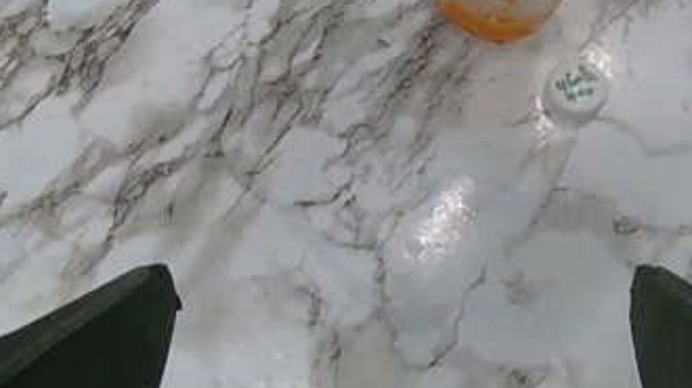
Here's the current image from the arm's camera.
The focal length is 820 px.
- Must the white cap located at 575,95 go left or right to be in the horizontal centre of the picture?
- Left.
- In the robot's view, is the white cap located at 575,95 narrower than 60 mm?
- Yep.
